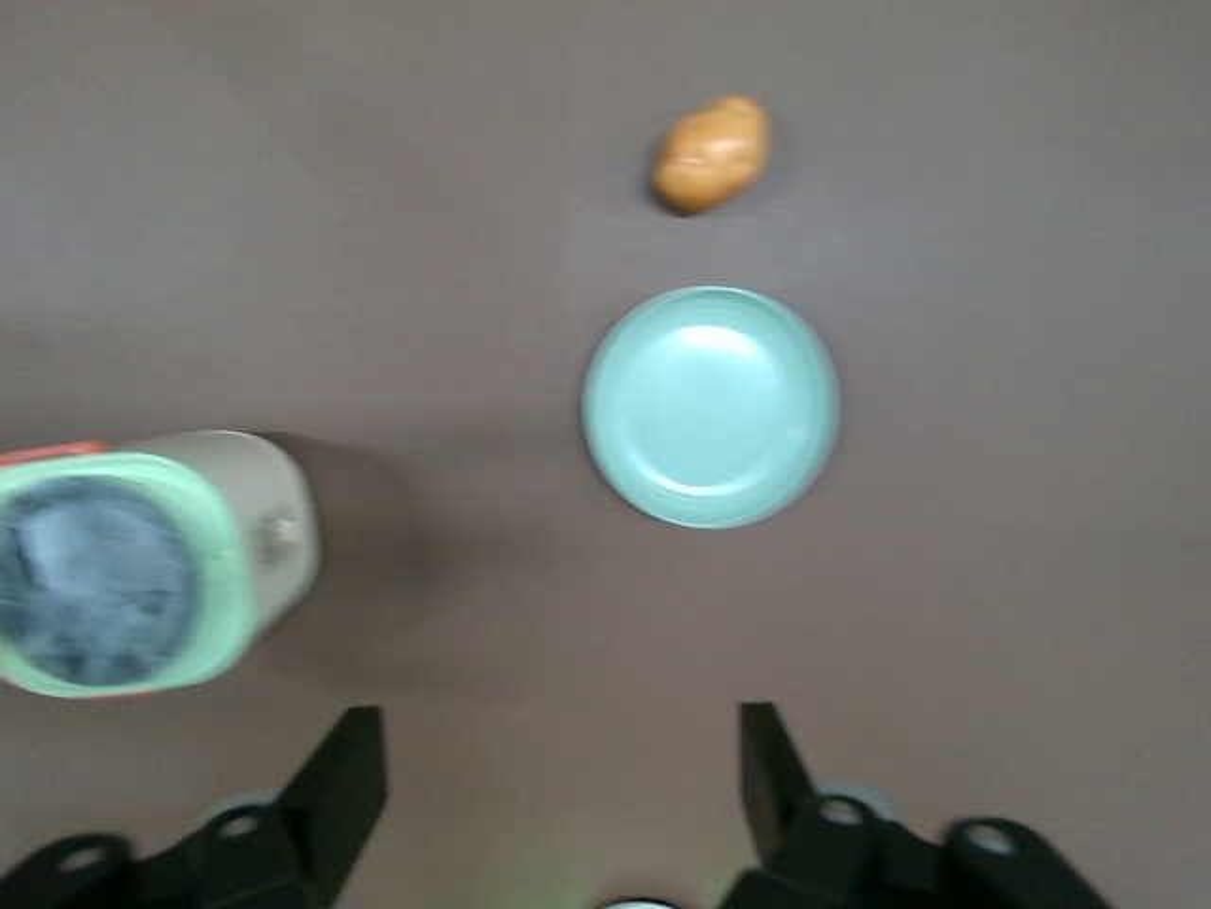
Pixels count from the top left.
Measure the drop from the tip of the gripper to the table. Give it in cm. 47.5 cm
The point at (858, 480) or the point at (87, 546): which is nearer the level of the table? The point at (858, 480)
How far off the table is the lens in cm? 61.9 cm
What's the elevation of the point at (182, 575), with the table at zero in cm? 16.9 cm
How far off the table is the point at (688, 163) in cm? 5.1 cm
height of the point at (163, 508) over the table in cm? 17.0 cm
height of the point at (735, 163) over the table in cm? 5.1 cm
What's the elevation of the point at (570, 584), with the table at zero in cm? 0.0 cm
